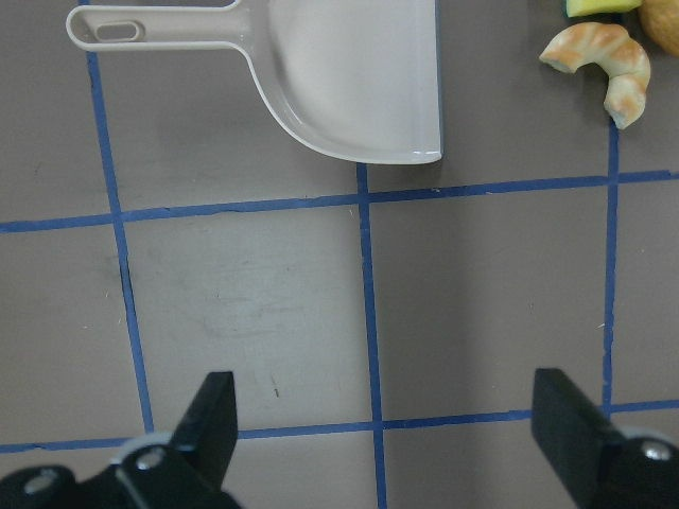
How far does the handle @ [98, 27] sit to either side of the jaws? (in centimetres)
Answer: left: 20.1 centimeters
How far must I push the gripper forward so the fingertips line up with the handle @ [98, 27]? (in centimetres)
Answer: 23.6 centimeters
As the gripper's camera sees it, which way, up or down, to aim at the handle @ [98, 27]?
Answer: up
